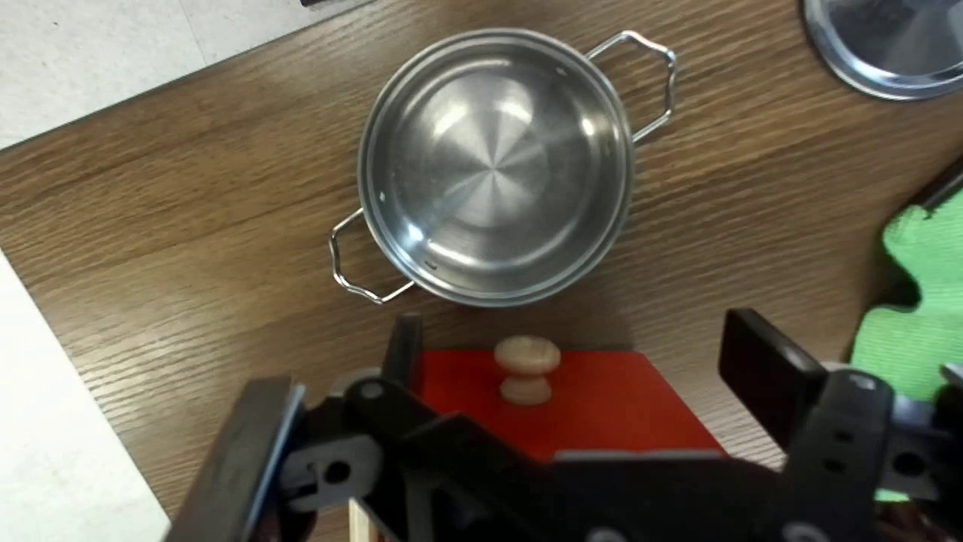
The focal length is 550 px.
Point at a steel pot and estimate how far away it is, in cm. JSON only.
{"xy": [496, 153], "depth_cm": 21.6}
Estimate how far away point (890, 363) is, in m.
0.246
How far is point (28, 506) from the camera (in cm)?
111.9
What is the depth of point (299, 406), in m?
0.110
